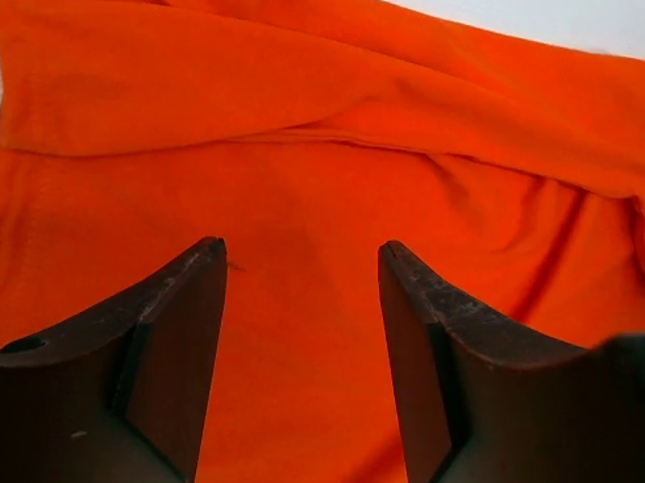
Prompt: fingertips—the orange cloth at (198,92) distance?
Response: 0.117 meters.

